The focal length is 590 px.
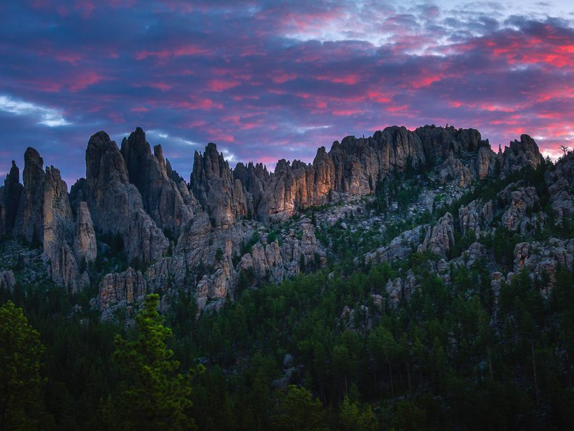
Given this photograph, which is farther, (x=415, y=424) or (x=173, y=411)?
(x=415, y=424)

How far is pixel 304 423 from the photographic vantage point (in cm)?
6849

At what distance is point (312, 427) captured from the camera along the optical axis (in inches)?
2691

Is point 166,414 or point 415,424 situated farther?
point 415,424

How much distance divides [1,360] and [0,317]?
3.55 meters

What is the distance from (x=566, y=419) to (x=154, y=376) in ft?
195

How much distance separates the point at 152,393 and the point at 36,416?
2427 cm

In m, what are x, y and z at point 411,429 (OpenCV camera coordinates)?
(16.41, 28.18, 78.11)

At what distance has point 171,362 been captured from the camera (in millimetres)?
48119

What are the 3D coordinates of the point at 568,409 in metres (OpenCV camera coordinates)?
(36.93, 25.45, 77.67)

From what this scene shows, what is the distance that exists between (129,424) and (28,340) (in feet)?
42.3

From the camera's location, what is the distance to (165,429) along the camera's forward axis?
45119 millimetres

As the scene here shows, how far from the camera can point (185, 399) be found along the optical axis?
1855 inches

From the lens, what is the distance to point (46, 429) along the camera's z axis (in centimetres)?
6606

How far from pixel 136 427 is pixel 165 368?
472 centimetres

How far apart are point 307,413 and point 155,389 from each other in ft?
92.0

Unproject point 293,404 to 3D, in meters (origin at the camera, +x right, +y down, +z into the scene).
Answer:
(0.76, 22.13, 69.87)

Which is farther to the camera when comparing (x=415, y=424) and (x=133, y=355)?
(x=415, y=424)

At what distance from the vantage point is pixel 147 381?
45.8 m

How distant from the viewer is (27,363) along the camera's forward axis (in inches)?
1996

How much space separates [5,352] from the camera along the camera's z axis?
49842mm
